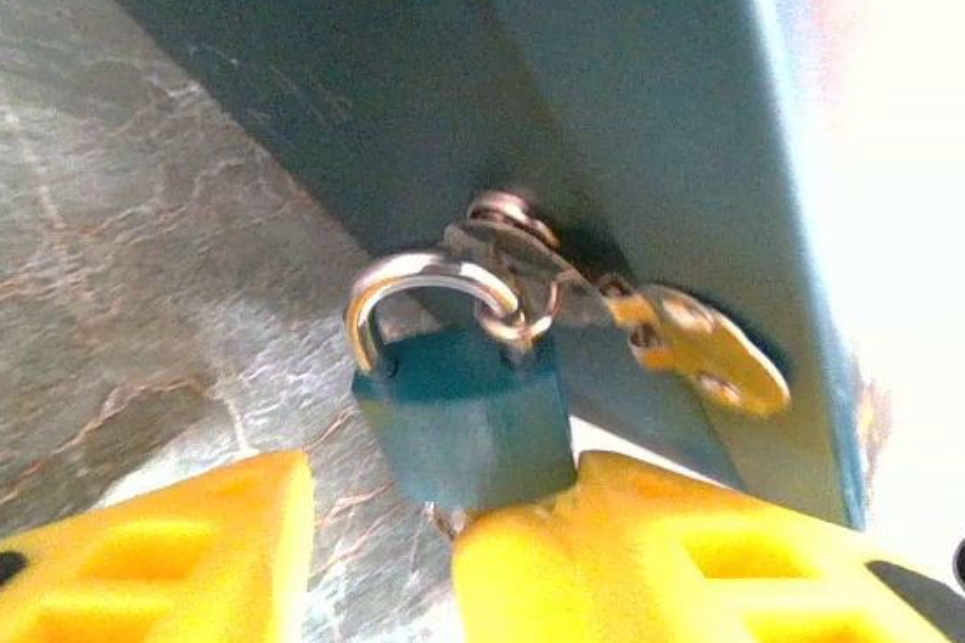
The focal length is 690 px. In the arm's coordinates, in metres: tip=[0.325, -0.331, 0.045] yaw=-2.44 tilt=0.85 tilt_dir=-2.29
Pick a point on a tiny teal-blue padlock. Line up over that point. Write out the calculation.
Tiny teal-blue padlock: at (458, 418)
Going straight down, the gripper lands at: (440, 484)
Error right in the image ≈ -0.009 m, after correcting for the viewing angle (in raw pixels, the point is right of the landing spot)
Error up in the image ≈ 0.021 m
Image right, in the arm's axes = (cos(yaw), sin(yaw)) = (cos(-2.44), sin(-2.44)) = (-0.764, -0.645)
Image up, in the arm's axes = (-sin(yaw), cos(yaw)) = (0.645, -0.764)
Move = error right × image right + error up × image up = -0.009 × (-0.764, -0.645) + 0.021 × (0.645, -0.764) = (0.020, -0.010) m
Goal = tip + move = (0.325, -0.331) + (0.020, -0.010) = (0.345, -0.341) m
Length of the move = √(0.020² + (-0.010)²) = 0.022 m
Lined up to begin with (within 0.02 m)? 0.022 ≥ 0.02, so no
